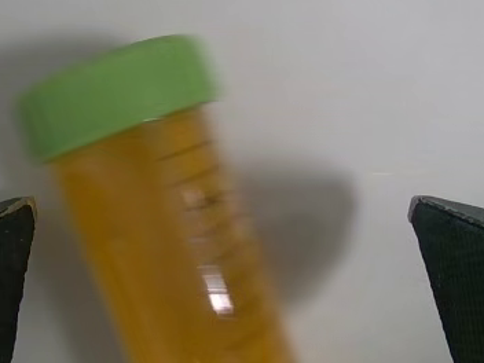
Prompt: how wide would u say the light green cap is
In metres, please.
Response: I'd say 0.013 meters.

Prompt: The light green cap: how long, in metres?
Response: 0.033 meters, roughly.

